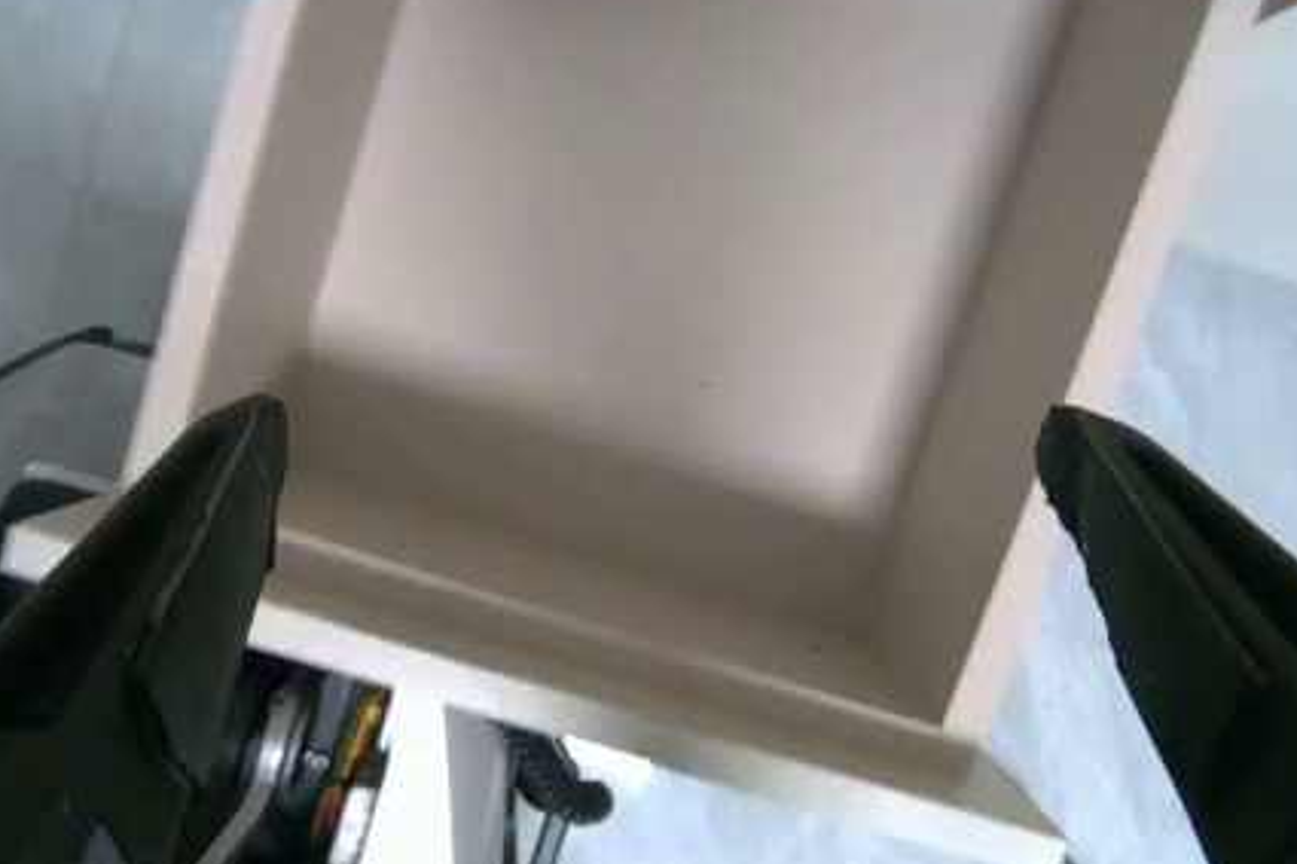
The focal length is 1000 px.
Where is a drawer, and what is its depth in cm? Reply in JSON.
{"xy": [700, 184], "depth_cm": 49.1}
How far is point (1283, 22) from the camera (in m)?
0.418
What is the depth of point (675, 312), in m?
0.504
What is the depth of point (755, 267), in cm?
49.8
